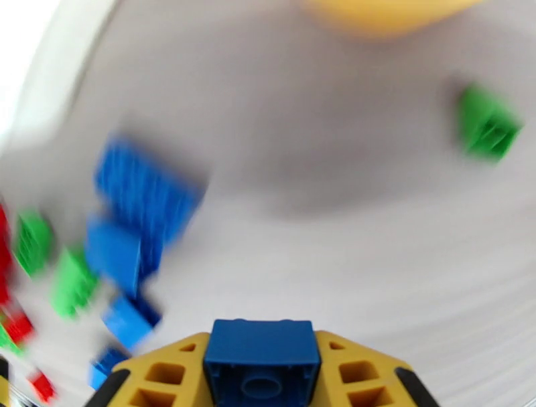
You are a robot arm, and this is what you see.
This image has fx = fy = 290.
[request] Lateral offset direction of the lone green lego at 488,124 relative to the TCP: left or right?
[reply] The answer is right.
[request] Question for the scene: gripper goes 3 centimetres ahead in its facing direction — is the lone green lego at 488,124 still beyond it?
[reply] yes
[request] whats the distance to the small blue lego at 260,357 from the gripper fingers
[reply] The small blue lego at 260,357 is 0.026 metres away.
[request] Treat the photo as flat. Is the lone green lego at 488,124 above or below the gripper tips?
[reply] The lone green lego at 488,124 appears above the gripper tips in the photo.
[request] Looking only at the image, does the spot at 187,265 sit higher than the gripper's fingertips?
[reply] Yes.
